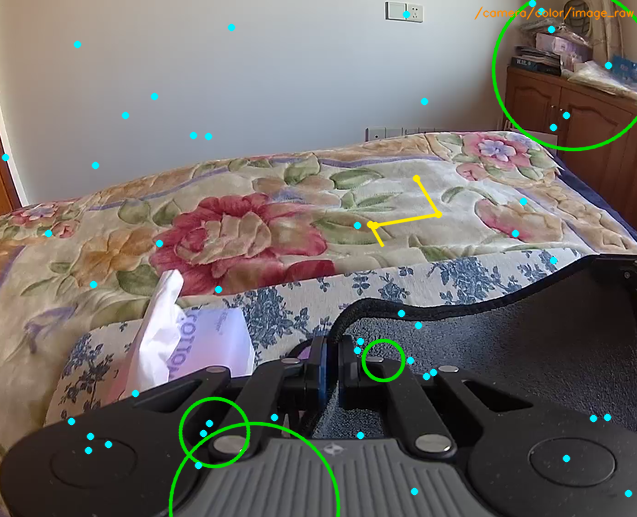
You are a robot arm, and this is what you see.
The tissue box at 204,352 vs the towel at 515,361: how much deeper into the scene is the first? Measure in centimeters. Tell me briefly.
3.6 centimeters farther.
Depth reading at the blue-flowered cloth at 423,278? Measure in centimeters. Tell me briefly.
About 34.6 centimeters.
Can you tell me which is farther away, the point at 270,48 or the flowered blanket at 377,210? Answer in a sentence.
The farther one is the point at 270,48.
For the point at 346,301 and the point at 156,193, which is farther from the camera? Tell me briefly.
The point at 156,193, by depth.
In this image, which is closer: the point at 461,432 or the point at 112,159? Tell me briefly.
Should be the point at 461,432.
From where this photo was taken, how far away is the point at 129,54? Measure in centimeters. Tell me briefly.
Looks like 102.7 centimeters.
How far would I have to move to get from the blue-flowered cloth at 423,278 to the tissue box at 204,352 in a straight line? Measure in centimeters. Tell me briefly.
Roughly 23.2 centimeters in a straight line.
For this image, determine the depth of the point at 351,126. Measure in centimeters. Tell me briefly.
Roughly 140.0 centimeters from the viewpoint.
